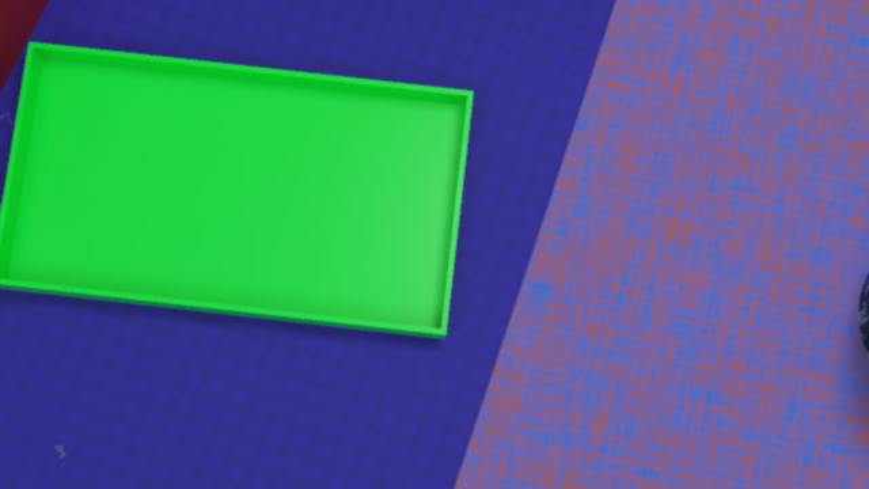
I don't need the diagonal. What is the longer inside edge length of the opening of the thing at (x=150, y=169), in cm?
18.2
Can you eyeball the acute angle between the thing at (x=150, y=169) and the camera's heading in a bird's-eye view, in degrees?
85
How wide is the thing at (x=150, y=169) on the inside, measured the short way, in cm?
9.8
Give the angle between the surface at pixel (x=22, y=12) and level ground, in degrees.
90
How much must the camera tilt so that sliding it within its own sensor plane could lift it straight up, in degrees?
81
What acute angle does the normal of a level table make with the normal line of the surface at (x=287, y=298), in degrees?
0
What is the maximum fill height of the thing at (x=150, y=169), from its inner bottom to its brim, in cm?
1.7
